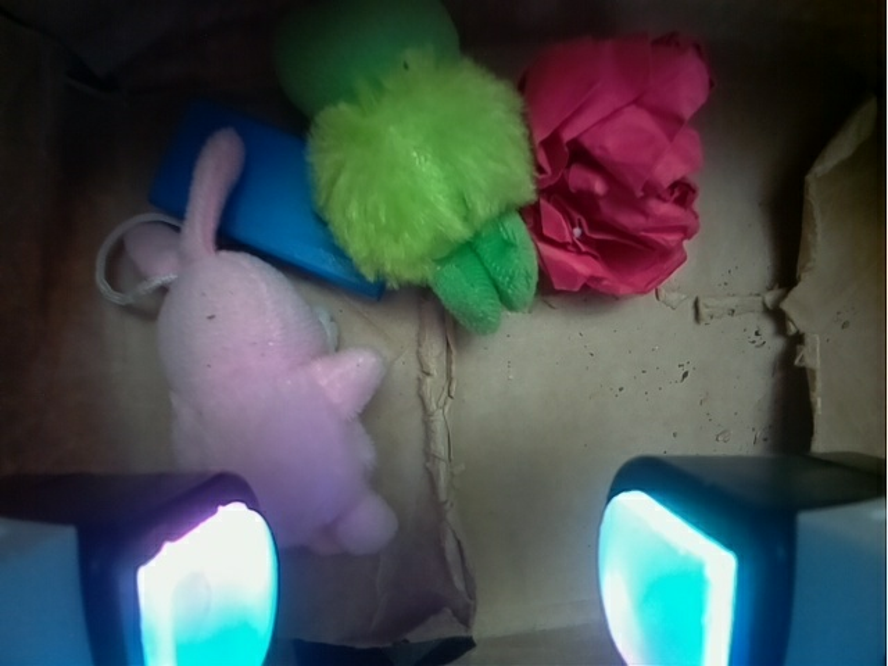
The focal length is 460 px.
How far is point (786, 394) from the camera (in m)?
0.138
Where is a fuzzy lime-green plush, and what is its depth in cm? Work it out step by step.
Location: (423, 160)
Edges: (332, 229), (513, 90)
Size in the image = √((513 − 332)² + (229 − 90)²) = 228 px
Physical size ≈ 4.6 cm
Depth = focal length × physical size / size in the image = 460 × 4.6 / 228 = 9.3 cm
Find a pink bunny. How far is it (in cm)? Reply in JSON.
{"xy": [267, 405], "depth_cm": 9.9}
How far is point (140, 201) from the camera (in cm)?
13.2
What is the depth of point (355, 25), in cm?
8.8
